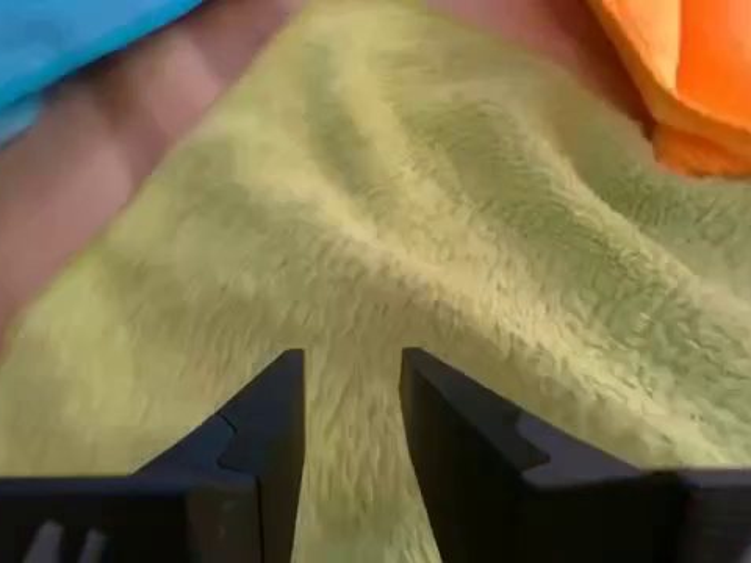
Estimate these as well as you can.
Prompt: Which half of the picture (left or right) would you mask so that the part of the orange towel at (711, 52) disappears? Return JSON.
Response: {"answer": "right"}

Prompt: If someone looks at a mirrored copy of this photo, which side, left or right, should they search for the orange towel at (711, 52)? Return JSON.
Response: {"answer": "left"}

